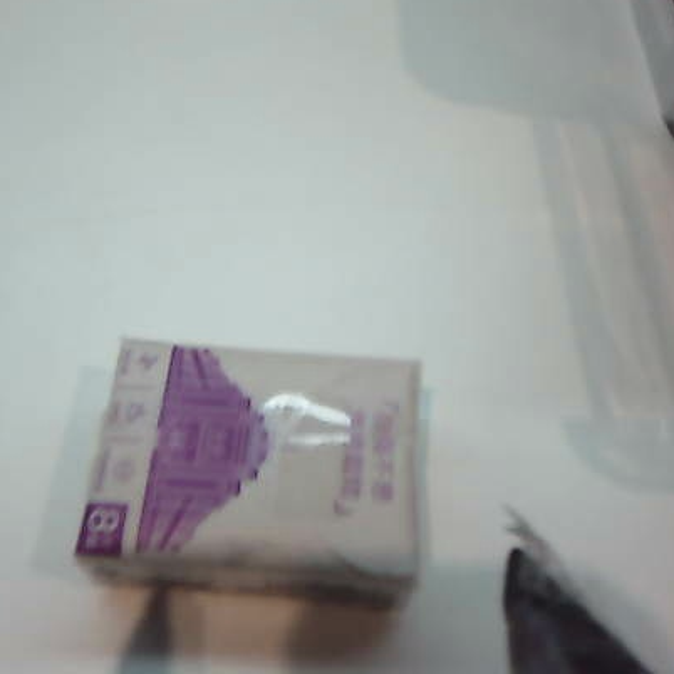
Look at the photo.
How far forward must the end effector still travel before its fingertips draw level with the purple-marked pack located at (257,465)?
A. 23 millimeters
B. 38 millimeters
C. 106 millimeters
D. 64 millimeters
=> D
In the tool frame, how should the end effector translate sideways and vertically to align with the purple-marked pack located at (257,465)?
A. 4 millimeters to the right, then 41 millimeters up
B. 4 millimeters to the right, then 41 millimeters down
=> B
